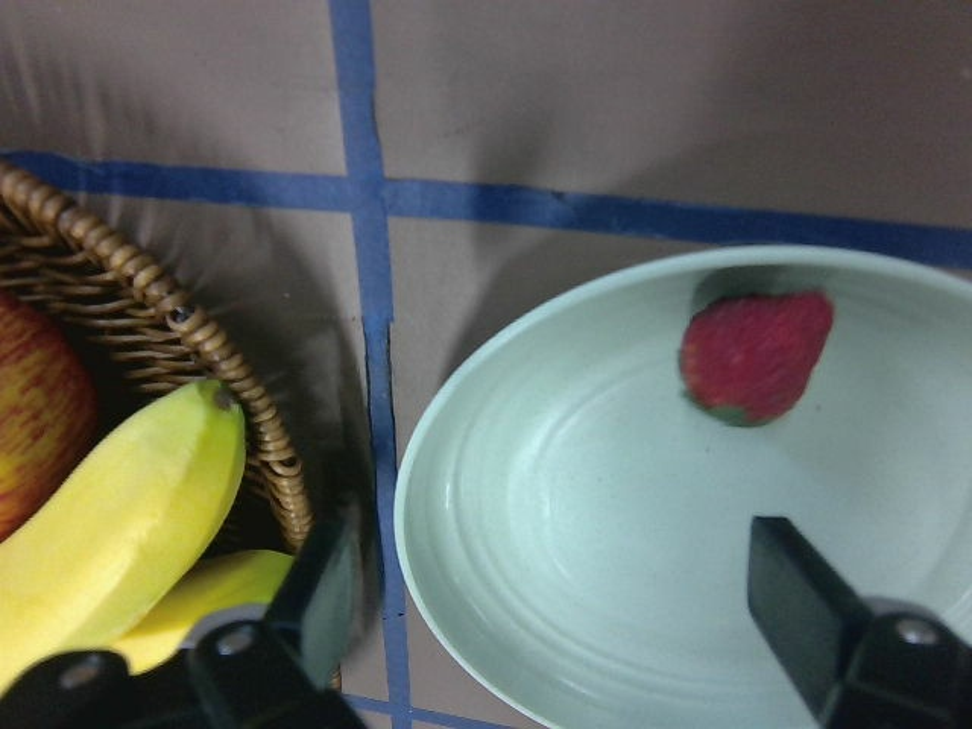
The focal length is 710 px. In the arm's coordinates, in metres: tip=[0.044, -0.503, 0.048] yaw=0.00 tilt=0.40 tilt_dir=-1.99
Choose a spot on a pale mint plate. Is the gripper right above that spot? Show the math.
Pale mint plate: pixel (574, 508)
Spot straight below the gripper: (569, 415)
Offset right in the picture ≈ 0.003 m
Offset up in the picture ≈ -0.036 m
Picture right, in the arm's axes = (cos(yaw), sin(yaw)) = (cos(0.00), sin(0.00)) = (1.000, 0.000)
Picture up, in the arm's axes = (-sin(yaw), cos(yaw)) = (0.000, 1.000)
Move = offset right × picture right + offset up × picture up = 0.003 × (1.000, 0.000) + (-0.036) × (0.000, 1.000) = (0.003, -0.036) m
Goal = tip + move = (0.044, -0.503) + (0.003, -0.036) = (0.047, -0.539) m
Distance to move = √(0.003² + (-0.036)²) = 0.036 m
Lined up (within 0.02 m)? 0.036 ≥ 0.02, so no
